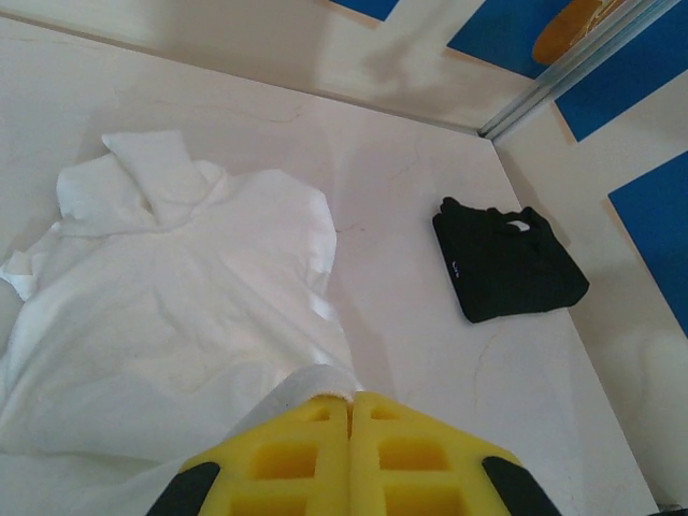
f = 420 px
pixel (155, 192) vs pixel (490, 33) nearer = pixel (155, 192)
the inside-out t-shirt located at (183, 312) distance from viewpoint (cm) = 36.5
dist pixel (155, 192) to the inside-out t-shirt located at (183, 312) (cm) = 11.0
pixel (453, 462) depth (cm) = 6.4
